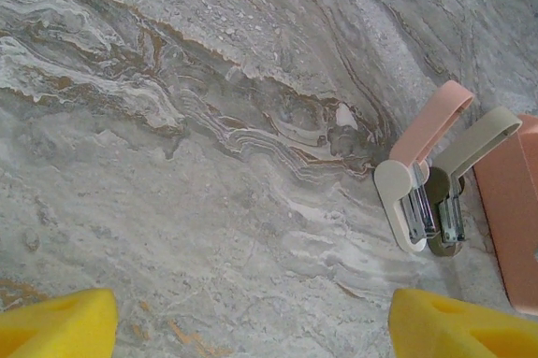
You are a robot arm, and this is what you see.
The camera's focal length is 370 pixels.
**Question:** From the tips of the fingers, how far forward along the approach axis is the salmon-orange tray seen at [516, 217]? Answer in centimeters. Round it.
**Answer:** 20 cm more.

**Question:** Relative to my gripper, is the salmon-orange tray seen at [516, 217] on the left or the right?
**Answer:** Right, no doubt.

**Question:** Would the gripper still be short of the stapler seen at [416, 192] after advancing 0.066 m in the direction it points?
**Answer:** Yes

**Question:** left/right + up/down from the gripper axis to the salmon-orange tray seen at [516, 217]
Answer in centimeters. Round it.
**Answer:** You'd move 23 cm to the right and 10 cm down.

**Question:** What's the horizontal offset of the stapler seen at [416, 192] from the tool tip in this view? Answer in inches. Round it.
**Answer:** About 4 in to the right, I think.

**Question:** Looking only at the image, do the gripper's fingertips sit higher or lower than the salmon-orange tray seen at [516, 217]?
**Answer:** In the image, the gripper's fingertips appear lower than the salmon-orange tray seen at [516, 217].

